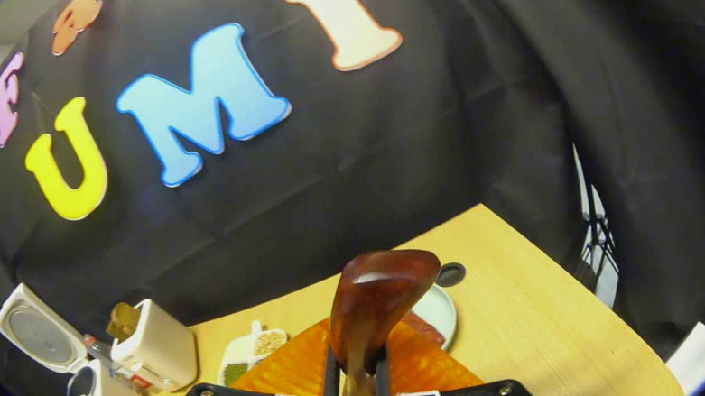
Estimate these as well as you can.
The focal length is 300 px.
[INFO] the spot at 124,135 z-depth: 519 mm
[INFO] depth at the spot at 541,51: 409 mm
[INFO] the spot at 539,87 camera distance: 480 mm
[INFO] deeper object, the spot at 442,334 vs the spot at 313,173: the spot at 313,173
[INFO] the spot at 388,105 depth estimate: 591 mm
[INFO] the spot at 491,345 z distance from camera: 295 mm
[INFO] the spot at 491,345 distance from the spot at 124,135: 847 mm
